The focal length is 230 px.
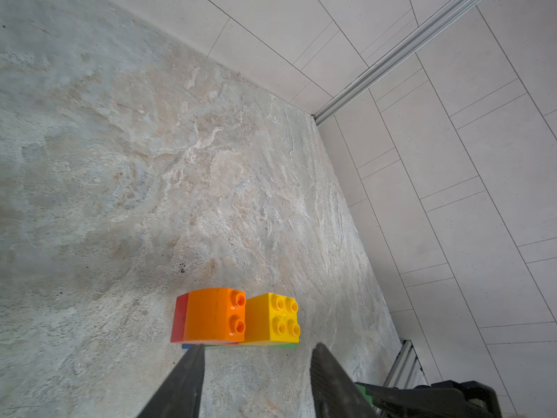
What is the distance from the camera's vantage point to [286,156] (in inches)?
22.21

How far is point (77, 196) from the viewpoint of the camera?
21.2 cm

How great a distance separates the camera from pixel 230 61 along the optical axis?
528 mm

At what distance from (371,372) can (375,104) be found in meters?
0.68

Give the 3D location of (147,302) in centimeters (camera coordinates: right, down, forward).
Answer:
(-13.4, 8.9, 22.3)

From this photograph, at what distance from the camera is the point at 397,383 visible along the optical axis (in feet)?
1.75

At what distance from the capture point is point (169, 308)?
0.24 meters

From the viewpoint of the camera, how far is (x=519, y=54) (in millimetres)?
590

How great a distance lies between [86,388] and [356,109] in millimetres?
852

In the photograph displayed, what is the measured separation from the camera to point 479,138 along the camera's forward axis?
0.62m

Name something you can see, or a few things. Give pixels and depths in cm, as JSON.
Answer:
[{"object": "yellow brick", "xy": [272, 318], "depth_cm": 16.5}, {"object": "orange brick", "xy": [214, 314], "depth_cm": 14.7}]

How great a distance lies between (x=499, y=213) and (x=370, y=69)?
485mm

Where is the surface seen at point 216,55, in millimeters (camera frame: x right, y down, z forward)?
(-135, -306, 501)

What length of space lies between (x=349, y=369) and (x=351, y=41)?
0.69m

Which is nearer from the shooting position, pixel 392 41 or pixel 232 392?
pixel 232 392

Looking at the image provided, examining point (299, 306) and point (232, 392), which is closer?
point (232, 392)

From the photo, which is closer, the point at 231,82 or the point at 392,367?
the point at 231,82

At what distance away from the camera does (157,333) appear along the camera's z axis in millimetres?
219
